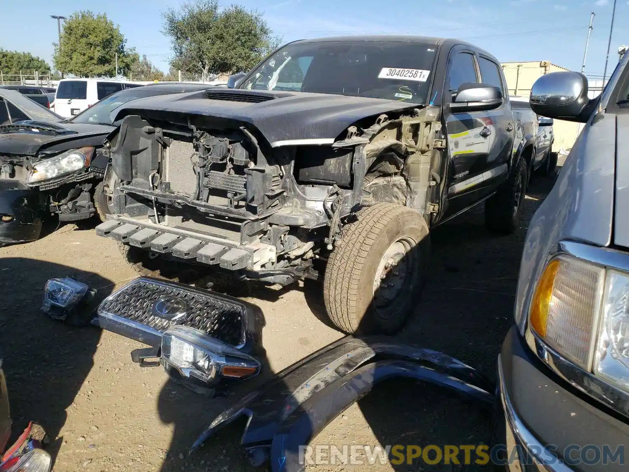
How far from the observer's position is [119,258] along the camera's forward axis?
4.53 m

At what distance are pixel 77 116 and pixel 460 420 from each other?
20.0 feet

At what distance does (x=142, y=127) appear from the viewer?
3107 mm

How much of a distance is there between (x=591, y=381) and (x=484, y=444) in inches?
47.0

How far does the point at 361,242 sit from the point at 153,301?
1.41 m

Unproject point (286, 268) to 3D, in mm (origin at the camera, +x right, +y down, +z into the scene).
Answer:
(-167, 193, 2882)

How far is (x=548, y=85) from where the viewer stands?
2.37m

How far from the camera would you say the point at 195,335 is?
8.53ft

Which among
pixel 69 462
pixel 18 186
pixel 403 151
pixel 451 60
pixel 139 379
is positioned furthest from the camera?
pixel 18 186

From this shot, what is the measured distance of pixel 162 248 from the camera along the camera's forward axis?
284 cm

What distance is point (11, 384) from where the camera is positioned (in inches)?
102

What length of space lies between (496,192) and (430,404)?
11.7 feet

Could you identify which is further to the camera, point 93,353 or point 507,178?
point 507,178

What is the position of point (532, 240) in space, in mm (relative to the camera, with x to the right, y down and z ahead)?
(710, 15, 1576)

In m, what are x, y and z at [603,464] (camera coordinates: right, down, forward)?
(0.64, 0.51, 1.08)

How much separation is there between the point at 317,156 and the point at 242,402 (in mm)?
1472

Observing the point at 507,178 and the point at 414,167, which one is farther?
the point at 507,178

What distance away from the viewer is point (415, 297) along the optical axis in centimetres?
332

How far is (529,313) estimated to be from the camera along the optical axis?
4.66 ft

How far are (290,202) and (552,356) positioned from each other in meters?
1.76

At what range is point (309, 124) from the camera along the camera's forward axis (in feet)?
8.63

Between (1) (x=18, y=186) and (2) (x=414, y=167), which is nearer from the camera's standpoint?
(2) (x=414, y=167)

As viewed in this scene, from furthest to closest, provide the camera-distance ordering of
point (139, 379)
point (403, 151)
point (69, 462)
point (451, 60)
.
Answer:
point (451, 60)
point (403, 151)
point (139, 379)
point (69, 462)
